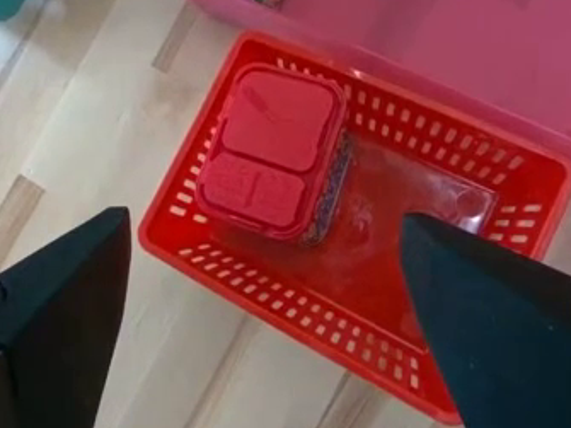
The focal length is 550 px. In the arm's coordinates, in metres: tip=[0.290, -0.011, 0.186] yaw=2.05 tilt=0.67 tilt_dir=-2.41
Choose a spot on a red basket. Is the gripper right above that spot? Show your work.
Red basket: at (326, 292)
Spot straight below the gripper: (307, 276)
Error right in the picture ~ 0.008 m
Error up in the picture ~ -0.008 m
Picture right, in the arm's axes = (cos(yaw), sin(yaw)) = (cos(2.05), sin(2.05)) = (-0.461, 0.887)
Picture up, in the arm's axes = (-sin(yaw), cos(yaw)) = (-0.887, -0.461)
Move = error right * picture right + error up * picture up = 0.008 * (-0.461, 0.887) + (-0.008) * (-0.887, -0.461) = (0.003, 0.011) m
New position = tip + move = (0.290, -0.011) + (0.003, 0.011) = (0.293, 0.000) m
Distance to move = sqrt(0.003**2 + 0.011**2) = 0.011 m
Lined up (within 0.02 m)? 0.011 < 0.02, so yes
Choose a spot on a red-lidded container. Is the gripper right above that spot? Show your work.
Red-lidded container: at (266, 179)
Spot straight below the gripper: (307, 276)
Error right in the picture ~ -0.010 m
Error up in the picture ~ 0.032 m
Picture right, in the arm's axes = (cos(yaw), sin(yaw)) = (cos(2.05), sin(2.05)) = (-0.461, 0.887)
Picture up, in the arm's axes = (-sin(yaw), cos(yaw)) = (-0.887, -0.461)
Move = error right * picture right + error up * picture up = -0.010 * (-0.461, 0.887) + 0.032 * (-0.887, -0.461) = (-0.024, -0.024) m
New position = tip + move = (0.290, -0.011) + (-0.024, -0.024) = (0.266, -0.035) m
Distance to move = sqrt((-0.024)**2 + (-0.024)**2) = 0.034 m
Lined up (within 0.02 m)? 0.034 >= 0.02, so no
